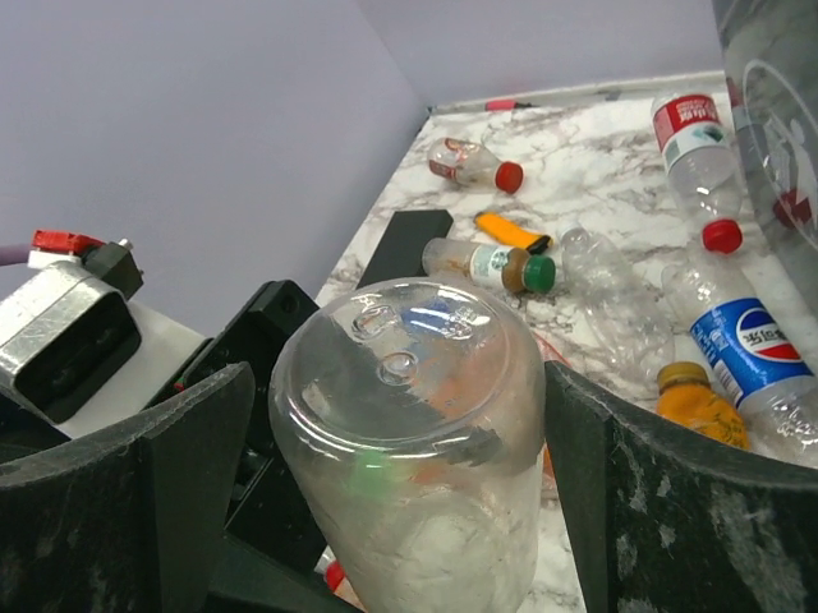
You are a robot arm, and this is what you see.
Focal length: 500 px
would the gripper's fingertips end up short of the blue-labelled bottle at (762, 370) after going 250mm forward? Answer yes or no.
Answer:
no
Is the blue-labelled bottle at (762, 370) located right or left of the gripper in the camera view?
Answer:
right
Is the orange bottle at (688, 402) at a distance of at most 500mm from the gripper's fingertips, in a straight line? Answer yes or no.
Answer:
yes
